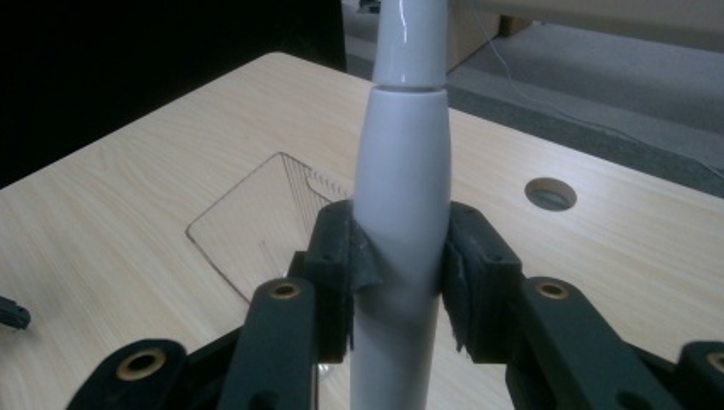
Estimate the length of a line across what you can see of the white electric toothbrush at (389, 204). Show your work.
Actual size ≈ 2.3 cm
Opposite edges: (354, 204), (449, 206)
Apparent size = √((449 - 354)² + (206 - 204)²) = 95 px
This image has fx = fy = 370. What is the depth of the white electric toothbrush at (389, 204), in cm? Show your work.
Distance = focal length × actual size / apparent size = 370 × 2.3 / 95 = 9.0 cm
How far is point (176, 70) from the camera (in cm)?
89.8
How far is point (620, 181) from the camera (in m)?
0.39
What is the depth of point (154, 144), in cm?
51.3
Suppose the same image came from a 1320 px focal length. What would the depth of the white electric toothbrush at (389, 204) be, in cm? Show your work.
Distance = focal length × actual size / apparent size = 1320 × 2.3 / 95 = 32.0 cm
